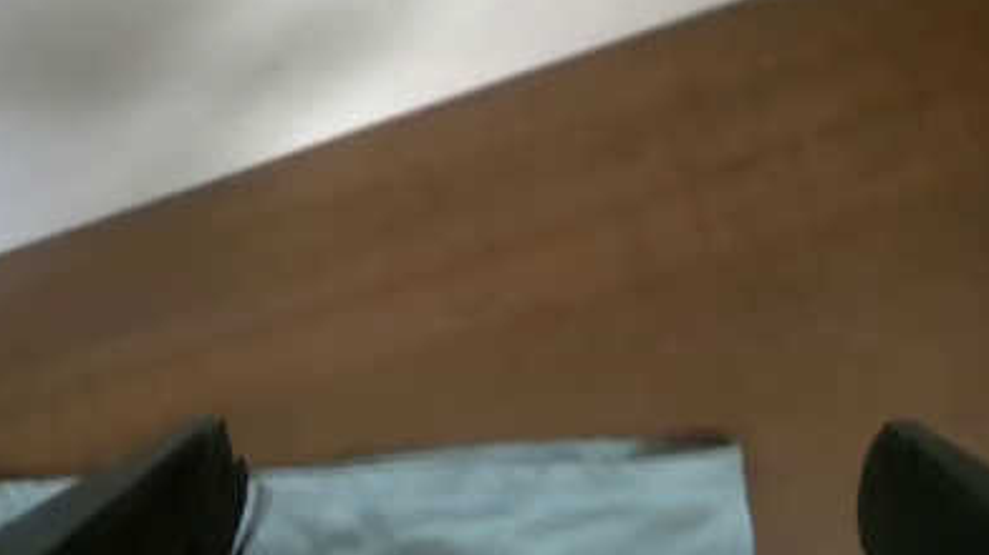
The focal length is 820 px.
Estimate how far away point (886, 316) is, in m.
0.434
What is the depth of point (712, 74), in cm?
50.5
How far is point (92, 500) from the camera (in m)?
0.070
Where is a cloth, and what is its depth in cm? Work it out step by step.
Pixel: (551, 528)
Endpoints: (258, 528), (750, 528)
Apparent size = 750 - 258 = 492 px
Real size ≈ 27.3 cm
Distance = focal length × real size / apparent size = 820 × 27.3 / 492 = 45.5 cm
